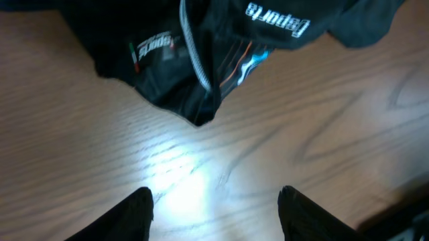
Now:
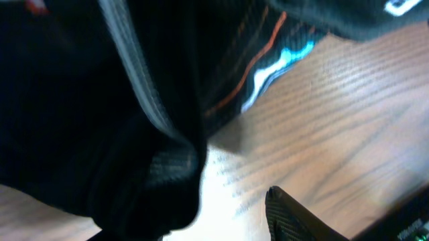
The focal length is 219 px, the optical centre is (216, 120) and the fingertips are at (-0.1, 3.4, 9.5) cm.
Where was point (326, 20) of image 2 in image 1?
[267, 41]
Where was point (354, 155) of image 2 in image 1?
[329, 125]
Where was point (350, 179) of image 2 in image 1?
[333, 146]
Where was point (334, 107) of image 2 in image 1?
[297, 88]
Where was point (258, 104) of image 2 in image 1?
[245, 81]
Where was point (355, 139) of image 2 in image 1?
[323, 112]
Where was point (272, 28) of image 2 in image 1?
[246, 47]
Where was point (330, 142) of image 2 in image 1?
[303, 112]
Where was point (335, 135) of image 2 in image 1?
[305, 108]
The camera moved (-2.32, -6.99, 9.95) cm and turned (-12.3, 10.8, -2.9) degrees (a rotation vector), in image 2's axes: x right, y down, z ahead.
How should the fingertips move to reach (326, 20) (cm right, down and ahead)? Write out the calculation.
Same point in image 1: (267, 41)
Lens distortion: small
Corrected for the turn = (267, 41) rotated by (12.3, -10.8, 2.9) degrees = (233, -12)
Parallax in x = 233 - 326 = -93 px
Pixels from centre = 233 - 216 = 17 px
Depth = (focal length * move right - pixels from centre * move ahead) / parallax = (219 * (-2.32) - 17 * 9.95) / (-93) = (-508.08 - 169.15) / (-93) = -677.23 / (-93) = 7.3 cm
Right of the camera = (x - centre x) * depth / focal length = (326 - 216) * 7.3 / 219 = 3.7 cm
Down from the camera = (y - centre y) * depth / focal length = (20 - 120) * 7.3 / 219 = -3.3 cm
Offset = (right, down, depth) - fingertips = (3.7, -3.3, 7.3) - (-0.1, 3.4, 9.5) = (3.8, -6.7, -2.2) cm
If I closed now, would that point be between the fingertips? no
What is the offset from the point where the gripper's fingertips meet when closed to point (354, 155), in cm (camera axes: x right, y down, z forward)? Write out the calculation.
Same point in image 1: (329, 125)
Lens distortion: small
Corrected for the turn = (329, 125) rotated by (12.3, -10.8, 2.9) degrees = (283, 83)
Parallax in y = 83 - 155 = -72 px
Pixels from centre = 83 - 120 = -37 px
Depth = (focal length * move down - pixels from centre * move ahead) / parallax = (219 * (-6.99) - (-37) * 9.95) / (-72) = (-1530.81 - (-368.15)) / (-72) = -1162.66 / (-72) = 16.1 cm
Right of the camera: about 10.3 cm
Down from the camera: about 2.6 cm
Offset = (right, down, depth) - fingertips = (10.3, 2.6, 16.1) - (-0.1, 3.4, 9.5) = (10.4, -0.8, 6.6) cm
If I closed now, would that point be between the fingertips? no
